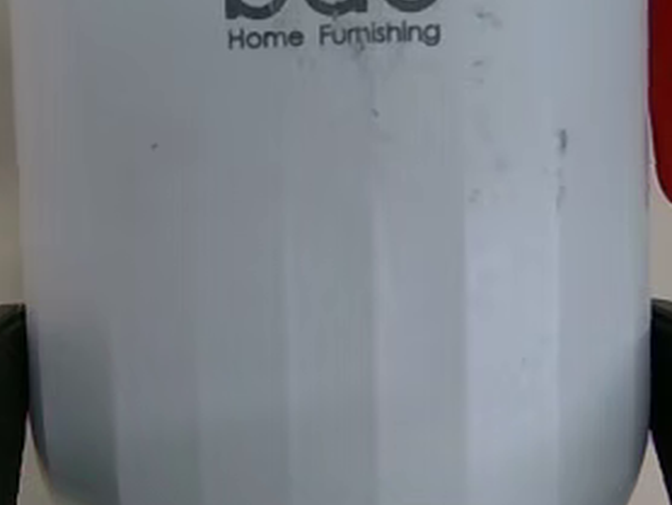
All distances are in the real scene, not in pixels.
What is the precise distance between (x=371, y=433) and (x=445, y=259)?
0.016 m

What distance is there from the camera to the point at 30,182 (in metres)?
0.089

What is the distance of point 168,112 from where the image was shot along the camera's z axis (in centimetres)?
8.1

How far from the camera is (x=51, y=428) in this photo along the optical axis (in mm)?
88

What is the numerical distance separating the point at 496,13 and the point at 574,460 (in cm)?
4.0

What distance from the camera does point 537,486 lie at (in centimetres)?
8.3

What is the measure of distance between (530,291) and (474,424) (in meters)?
0.012

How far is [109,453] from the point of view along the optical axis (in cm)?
8.3

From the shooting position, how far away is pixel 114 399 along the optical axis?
0.083m

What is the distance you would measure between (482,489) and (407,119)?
3.2cm

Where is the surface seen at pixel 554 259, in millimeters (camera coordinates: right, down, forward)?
(19, 1, 84)

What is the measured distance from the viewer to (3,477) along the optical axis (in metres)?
0.089

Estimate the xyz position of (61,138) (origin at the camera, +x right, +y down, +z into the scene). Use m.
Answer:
(-0.025, -0.010, 0.085)

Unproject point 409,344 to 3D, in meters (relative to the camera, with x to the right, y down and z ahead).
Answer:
(0.006, 0.008, 0.081)

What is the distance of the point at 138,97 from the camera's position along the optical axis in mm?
82

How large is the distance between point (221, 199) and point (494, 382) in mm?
28

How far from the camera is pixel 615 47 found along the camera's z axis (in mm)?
88

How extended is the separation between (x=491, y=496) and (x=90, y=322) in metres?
0.039
